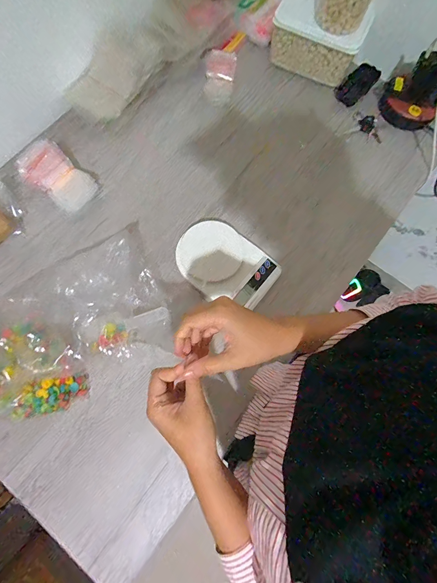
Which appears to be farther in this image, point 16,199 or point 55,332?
point 16,199

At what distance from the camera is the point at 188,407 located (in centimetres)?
29.9

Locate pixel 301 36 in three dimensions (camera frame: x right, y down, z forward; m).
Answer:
(0.167, -0.514, 0.591)

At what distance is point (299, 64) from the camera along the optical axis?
0.620 m

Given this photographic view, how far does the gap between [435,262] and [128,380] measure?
3.510 feet

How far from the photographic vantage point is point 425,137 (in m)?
0.608

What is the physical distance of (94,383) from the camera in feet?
1.616

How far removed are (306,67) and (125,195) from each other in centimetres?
47.0

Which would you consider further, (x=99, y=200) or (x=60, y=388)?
(x=99, y=200)

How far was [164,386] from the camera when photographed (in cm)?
30.3

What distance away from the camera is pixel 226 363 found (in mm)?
291

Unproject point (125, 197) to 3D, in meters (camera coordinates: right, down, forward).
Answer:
(-0.182, -0.183, 0.574)

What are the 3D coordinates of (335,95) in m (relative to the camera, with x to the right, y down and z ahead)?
(0.261, -0.434, 0.650)

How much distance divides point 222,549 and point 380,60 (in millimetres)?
880

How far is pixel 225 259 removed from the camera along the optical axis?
0.528 metres

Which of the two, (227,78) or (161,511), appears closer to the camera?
(161,511)

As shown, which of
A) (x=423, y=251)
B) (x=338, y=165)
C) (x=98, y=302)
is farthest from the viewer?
(x=423, y=251)

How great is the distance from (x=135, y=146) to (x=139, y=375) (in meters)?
0.433

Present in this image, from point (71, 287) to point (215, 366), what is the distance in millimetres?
316

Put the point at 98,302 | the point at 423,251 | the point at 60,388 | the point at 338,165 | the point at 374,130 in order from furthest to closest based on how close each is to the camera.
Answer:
the point at 423,251
the point at 338,165
the point at 374,130
the point at 98,302
the point at 60,388

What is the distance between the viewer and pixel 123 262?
48.9 centimetres

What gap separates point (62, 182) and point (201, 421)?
20.12 inches

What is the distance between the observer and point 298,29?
1.953ft
